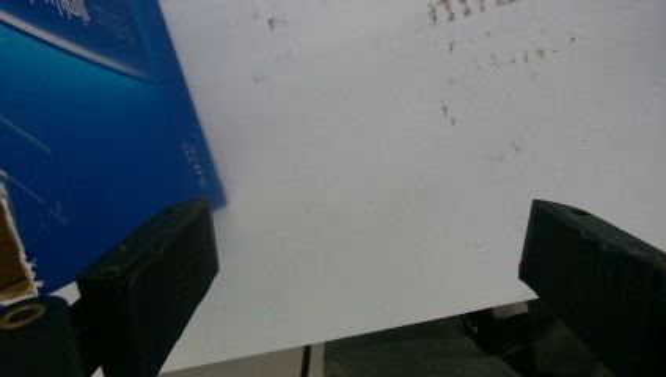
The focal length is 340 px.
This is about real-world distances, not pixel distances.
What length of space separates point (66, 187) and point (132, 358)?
4.16 inches

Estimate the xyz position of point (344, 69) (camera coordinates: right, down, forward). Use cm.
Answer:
(0.8, -8.9, 25.4)

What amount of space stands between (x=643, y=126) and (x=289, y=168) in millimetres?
261

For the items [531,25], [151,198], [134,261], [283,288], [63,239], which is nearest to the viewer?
[134,261]

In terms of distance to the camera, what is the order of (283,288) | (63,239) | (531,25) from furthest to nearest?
(283,288) → (531,25) → (63,239)

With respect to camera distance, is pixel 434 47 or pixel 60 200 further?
pixel 434 47

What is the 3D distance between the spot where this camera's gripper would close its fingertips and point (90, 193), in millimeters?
119

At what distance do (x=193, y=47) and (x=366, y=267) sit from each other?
0.219 metres

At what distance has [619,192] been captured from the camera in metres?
0.253

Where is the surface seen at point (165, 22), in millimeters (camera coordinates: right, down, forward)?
(-128, -127, 258)

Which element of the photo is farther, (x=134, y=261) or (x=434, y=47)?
(x=434, y=47)

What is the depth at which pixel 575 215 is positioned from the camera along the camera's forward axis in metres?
0.082

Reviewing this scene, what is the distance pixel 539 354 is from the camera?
452mm

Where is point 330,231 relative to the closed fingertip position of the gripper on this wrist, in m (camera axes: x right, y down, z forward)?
(-0.012, 0.027, 0.161)

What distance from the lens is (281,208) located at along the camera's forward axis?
0.275m

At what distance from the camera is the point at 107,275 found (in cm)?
6.0

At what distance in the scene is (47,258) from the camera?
0.121m

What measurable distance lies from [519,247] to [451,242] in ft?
0.171

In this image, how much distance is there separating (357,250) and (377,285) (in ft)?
0.111

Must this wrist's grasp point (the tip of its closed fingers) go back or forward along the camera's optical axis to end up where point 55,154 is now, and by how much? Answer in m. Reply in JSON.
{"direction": "forward", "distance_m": 0.021}

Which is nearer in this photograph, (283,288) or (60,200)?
(60,200)

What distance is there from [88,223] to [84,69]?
7.6cm

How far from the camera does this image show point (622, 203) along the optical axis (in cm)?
25.4

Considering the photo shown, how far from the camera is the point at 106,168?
159mm

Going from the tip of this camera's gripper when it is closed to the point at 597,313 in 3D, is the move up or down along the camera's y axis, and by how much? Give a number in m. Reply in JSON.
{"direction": "down", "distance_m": 0.019}

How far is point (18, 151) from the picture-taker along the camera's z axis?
12.0cm

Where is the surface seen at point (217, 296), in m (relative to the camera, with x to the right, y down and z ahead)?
(-0.099, 0.092, 0.292)
